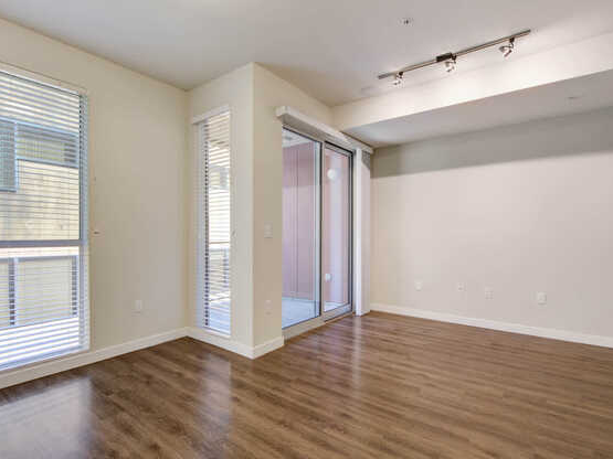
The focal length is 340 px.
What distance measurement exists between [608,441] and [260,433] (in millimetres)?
2003

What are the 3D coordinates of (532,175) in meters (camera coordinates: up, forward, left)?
(0.63, 4.00, -2.64)

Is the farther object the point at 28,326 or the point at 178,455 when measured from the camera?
the point at 28,326

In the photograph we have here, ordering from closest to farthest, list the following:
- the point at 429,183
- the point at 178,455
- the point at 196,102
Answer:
the point at 178,455, the point at 196,102, the point at 429,183

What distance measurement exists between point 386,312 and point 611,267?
8.47ft

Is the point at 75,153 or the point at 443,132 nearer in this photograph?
the point at 75,153

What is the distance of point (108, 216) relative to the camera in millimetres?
3113

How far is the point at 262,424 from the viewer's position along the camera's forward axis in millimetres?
2077

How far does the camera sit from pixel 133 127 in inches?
130

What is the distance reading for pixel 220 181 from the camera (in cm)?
355

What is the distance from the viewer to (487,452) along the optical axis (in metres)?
1.85

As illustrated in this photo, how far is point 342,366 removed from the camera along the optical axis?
2985mm

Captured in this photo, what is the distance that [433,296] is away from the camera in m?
4.65

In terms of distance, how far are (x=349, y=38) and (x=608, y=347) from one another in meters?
4.04

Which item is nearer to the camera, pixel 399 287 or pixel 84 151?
pixel 84 151

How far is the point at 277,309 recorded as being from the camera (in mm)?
3491

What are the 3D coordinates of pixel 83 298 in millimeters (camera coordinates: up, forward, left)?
(-618, 2953, 2001)

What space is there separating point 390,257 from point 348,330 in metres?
1.43

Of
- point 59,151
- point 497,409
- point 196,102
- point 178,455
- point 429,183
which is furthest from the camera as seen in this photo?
point 429,183

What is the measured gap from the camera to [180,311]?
376 cm

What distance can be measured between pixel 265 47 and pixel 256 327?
8.39 feet

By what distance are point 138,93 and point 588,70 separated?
4.02 metres

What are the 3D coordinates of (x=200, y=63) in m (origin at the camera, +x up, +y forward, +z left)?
(1.59, 3.19, 1.02)
